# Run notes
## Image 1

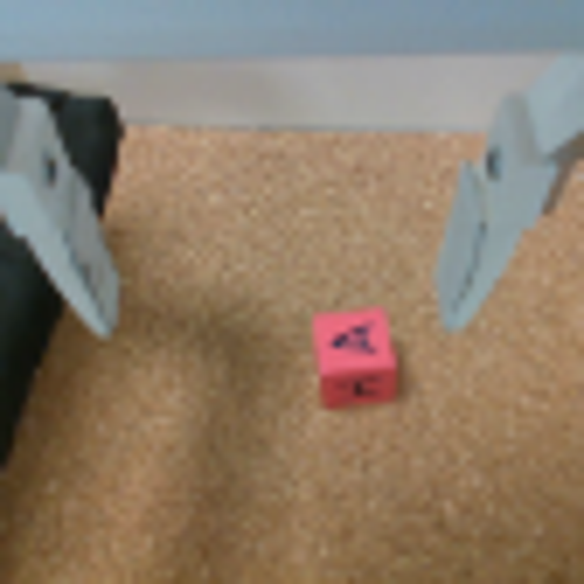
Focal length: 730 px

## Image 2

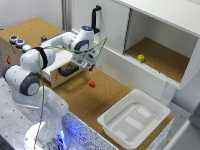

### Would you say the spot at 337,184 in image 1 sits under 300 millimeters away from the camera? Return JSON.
{"value": false}

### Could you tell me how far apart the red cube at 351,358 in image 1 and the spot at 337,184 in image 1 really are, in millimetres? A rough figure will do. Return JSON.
{"value_mm": 149}

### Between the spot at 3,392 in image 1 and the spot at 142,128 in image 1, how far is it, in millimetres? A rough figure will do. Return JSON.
{"value_mm": 317}

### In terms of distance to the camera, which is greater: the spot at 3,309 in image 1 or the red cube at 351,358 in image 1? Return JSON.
{"value": "red cube at 351,358 in image 1"}

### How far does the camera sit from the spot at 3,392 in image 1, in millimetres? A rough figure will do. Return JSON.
{"value_mm": 220}

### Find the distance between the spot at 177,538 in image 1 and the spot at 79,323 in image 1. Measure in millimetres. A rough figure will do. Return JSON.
{"value_mm": 140}

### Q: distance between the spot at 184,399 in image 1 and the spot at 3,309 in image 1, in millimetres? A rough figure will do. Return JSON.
{"value_mm": 168}

